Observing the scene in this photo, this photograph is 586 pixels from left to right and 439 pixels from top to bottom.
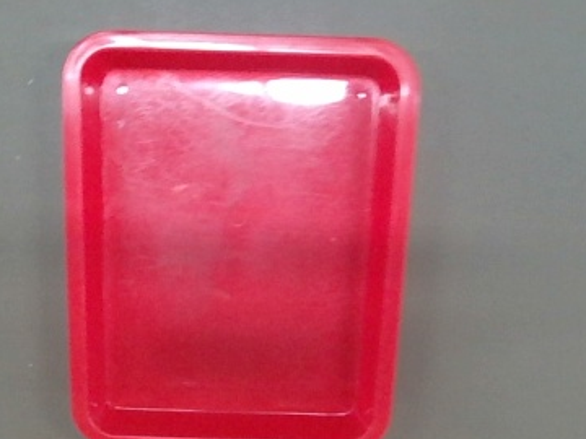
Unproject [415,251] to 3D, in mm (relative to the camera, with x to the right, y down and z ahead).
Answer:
(100, 27, 531)

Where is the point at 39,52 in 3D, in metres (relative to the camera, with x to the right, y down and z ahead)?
(-0.196, -0.130, 0.483)

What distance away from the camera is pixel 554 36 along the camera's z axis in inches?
20.40

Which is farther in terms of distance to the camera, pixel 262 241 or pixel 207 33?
pixel 262 241

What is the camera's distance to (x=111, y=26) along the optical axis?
486mm

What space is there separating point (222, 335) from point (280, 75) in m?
0.217

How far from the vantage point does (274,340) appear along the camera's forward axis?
53.0 centimetres

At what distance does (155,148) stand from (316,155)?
128mm

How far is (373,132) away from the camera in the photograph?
20.24 inches

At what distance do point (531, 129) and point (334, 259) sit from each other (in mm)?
186

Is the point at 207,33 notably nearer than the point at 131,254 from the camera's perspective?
Yes

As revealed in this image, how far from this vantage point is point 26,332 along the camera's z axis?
20.08 inches

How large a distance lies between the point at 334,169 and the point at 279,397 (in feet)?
0.655

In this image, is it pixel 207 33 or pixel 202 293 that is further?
pixel 202 293

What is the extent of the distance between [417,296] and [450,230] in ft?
0.200

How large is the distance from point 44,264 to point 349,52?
293 millimetres

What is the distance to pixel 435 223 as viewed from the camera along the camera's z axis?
0.529 m

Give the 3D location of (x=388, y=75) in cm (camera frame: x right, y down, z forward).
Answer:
(7.0, -10.7, 49.4)

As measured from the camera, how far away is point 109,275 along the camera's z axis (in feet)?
1.671

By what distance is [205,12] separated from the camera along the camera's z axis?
0.491m

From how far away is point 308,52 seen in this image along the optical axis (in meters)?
0.479
